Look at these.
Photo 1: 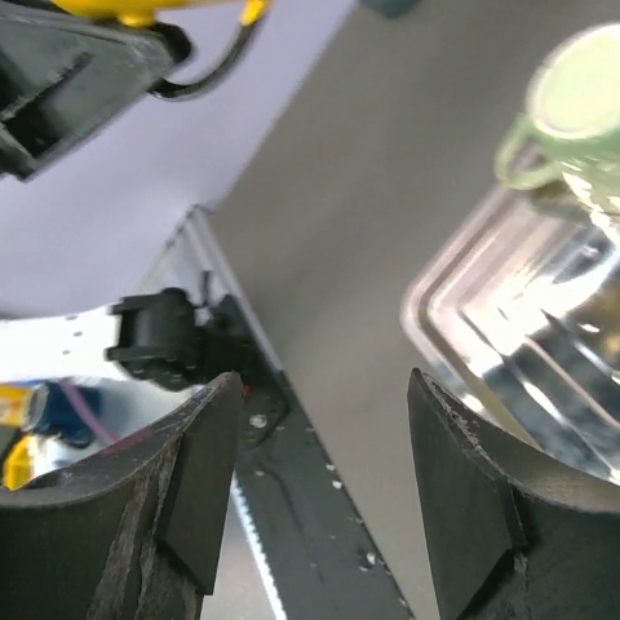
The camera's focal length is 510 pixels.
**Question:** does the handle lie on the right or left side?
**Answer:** right

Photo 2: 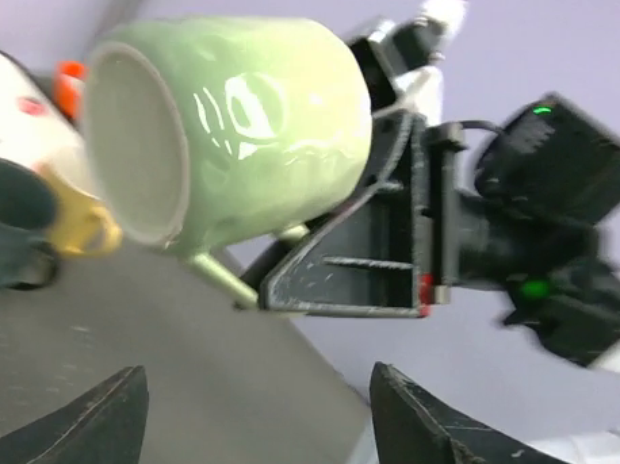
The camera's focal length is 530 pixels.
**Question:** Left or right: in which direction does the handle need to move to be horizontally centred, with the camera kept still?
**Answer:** right

